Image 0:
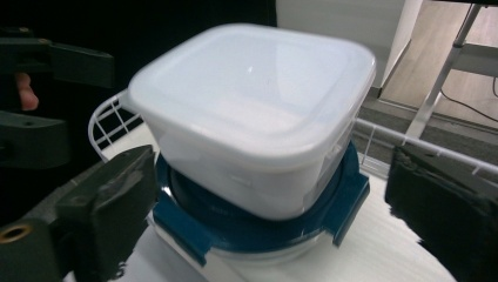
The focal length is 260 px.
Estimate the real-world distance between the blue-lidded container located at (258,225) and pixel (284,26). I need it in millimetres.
1768
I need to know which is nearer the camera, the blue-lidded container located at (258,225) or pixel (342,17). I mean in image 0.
blue-lidded container located at (258,225)
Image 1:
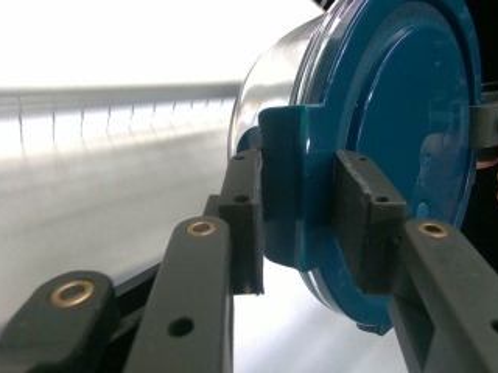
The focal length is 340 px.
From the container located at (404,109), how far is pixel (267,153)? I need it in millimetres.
73
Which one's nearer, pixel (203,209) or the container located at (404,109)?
container located at (404,109)
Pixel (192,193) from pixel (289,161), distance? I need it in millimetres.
272
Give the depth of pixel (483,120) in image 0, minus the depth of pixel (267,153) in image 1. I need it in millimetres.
1285
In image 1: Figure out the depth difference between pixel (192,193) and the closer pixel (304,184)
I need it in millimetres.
263
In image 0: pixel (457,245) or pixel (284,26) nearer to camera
pixel (457,245)
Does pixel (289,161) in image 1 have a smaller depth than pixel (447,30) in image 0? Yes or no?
Yes
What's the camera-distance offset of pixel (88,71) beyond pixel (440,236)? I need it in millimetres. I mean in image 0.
114
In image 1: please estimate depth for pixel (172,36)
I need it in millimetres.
511
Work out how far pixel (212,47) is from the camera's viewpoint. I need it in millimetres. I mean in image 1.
547
